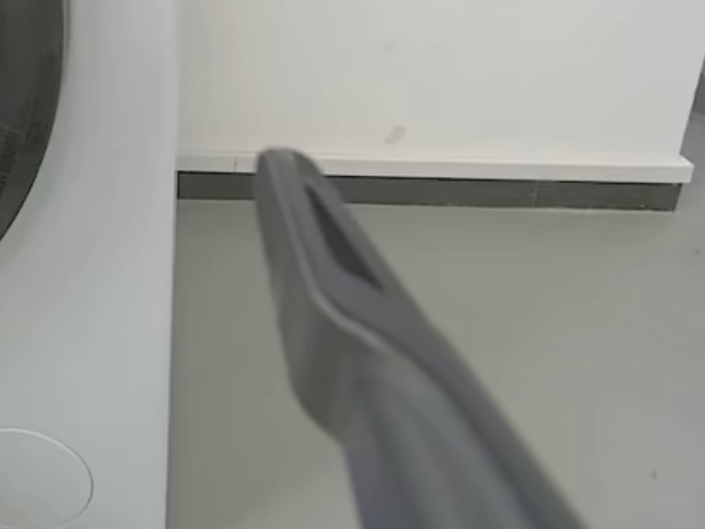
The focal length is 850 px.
The point at (180, 472) has a depth from the camera of eighty-one centimetres.
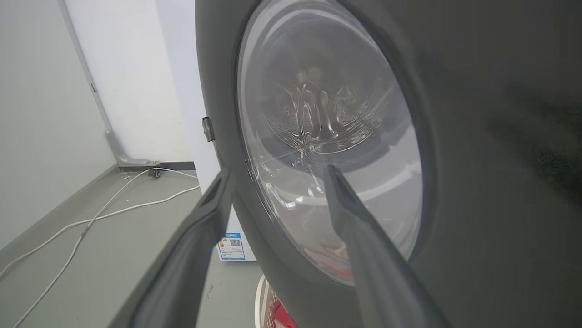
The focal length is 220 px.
The point at (57, 223) has a depth from the camera of eighty-four centimetres.
